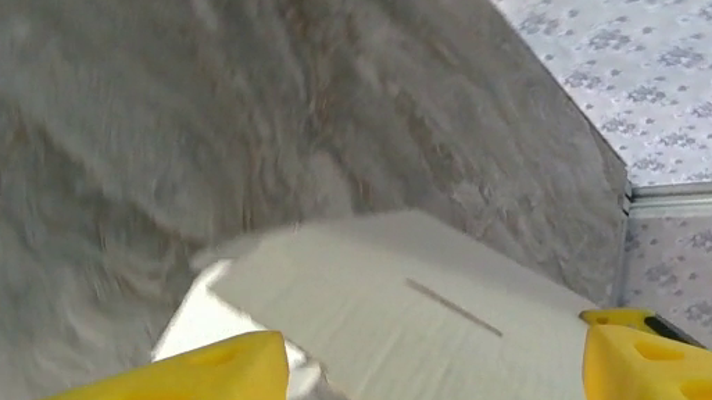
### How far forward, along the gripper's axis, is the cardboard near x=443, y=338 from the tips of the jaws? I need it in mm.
61 mm

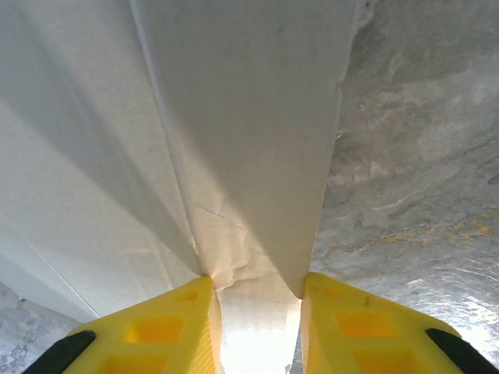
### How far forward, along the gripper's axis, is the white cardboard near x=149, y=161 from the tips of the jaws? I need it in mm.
17 mm

